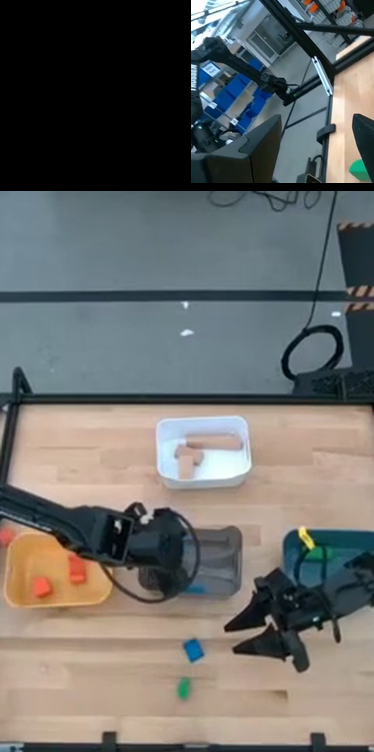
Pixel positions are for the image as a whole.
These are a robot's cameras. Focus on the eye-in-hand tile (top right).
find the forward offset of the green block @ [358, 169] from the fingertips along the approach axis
0.10 m.
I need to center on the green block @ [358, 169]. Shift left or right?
Right.
